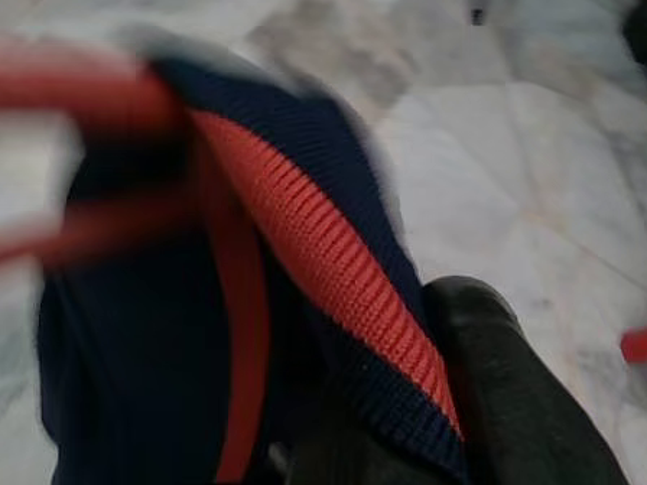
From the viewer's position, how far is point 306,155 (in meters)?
0.064

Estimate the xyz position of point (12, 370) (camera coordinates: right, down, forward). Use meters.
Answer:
(-0.408, 0.168, 0.756)

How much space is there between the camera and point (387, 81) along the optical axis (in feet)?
3.923

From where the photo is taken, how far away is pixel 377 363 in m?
0.058

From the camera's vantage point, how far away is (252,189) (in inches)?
2.43

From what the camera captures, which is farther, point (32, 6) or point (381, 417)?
point (32, 6)

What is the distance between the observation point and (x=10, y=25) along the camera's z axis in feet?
3.224

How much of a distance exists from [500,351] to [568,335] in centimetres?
105.5

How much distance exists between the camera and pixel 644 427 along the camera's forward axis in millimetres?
982

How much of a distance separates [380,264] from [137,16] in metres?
1.139

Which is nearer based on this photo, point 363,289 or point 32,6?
point 363,289

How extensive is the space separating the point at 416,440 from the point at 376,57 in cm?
123.4

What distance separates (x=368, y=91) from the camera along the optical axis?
1164mm

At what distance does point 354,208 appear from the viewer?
6.4 cm

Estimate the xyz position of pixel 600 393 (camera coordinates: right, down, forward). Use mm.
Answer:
(474, 259, 988)

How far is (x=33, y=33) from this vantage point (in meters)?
0.988

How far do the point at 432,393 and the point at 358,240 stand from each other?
1.7cm

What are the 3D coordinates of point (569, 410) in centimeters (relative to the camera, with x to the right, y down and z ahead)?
(2.6, 1.8, 6.0)
